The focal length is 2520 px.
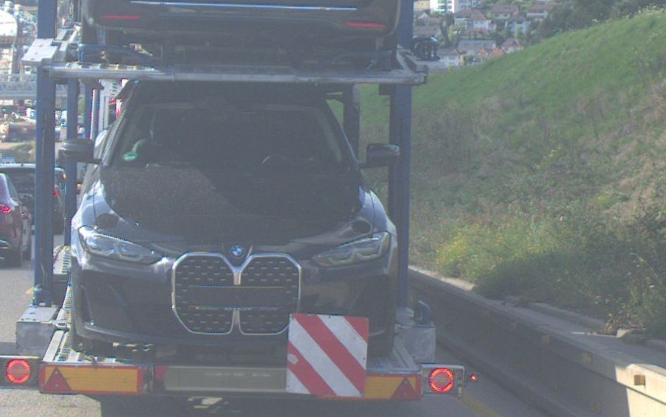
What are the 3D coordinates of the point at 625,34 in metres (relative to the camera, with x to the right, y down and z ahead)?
(8.79, -5.20, 76.61)

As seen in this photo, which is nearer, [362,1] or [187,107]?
[362,1]

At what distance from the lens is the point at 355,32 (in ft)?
46.1

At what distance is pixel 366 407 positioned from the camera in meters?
13.6

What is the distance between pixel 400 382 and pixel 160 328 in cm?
131

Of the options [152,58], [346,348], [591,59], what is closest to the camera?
[346,348]

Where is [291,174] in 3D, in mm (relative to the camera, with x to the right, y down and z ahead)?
(-238, -194, 14438)

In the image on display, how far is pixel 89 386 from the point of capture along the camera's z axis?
13.4 metres

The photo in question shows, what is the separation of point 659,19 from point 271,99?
203ft

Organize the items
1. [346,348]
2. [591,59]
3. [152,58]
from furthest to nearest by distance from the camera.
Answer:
[591,59] > [152,58] > [346,348]

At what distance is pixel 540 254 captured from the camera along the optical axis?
33.1 metres

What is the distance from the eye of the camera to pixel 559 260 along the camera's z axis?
30799mm

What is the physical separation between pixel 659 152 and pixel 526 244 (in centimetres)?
1918

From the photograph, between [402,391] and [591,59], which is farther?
[591,59]

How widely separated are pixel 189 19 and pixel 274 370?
2.27 meters

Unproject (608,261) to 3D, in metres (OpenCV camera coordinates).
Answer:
(3.23, 0.61, 29.78)

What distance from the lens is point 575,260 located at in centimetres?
3068

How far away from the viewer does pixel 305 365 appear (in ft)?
49.2

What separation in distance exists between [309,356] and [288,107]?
1.51m

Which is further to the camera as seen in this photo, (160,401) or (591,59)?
(591,59)

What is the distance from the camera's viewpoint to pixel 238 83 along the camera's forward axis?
46.6 ft

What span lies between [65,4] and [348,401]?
4.62 m

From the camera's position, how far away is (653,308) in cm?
2325
